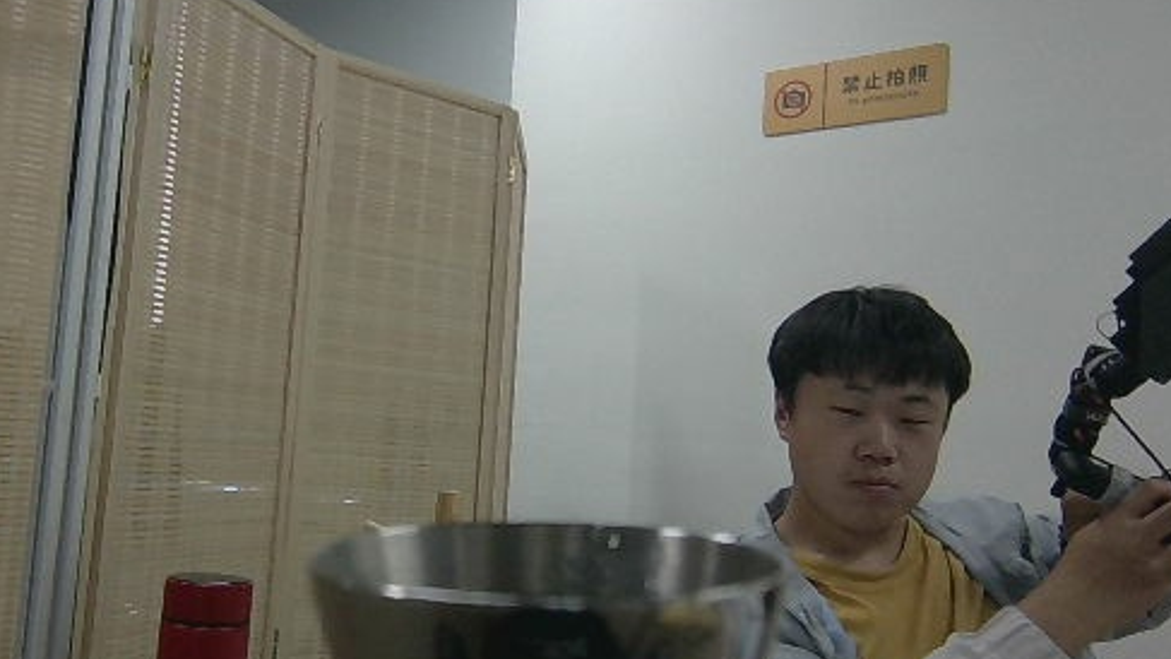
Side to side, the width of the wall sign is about 0.14 meters.
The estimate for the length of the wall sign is 0.39 meters.
